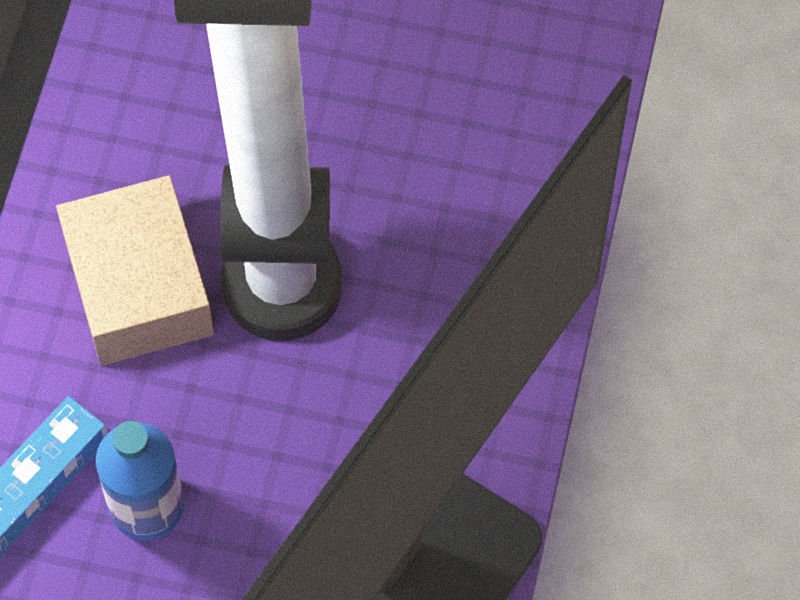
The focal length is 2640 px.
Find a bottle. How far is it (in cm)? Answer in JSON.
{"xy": [140, 480], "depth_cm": 228.8}
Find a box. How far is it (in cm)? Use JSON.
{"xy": [135, 270], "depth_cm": 243.8}
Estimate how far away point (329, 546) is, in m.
2.00
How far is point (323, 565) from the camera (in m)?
2.02
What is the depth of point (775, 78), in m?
3.56
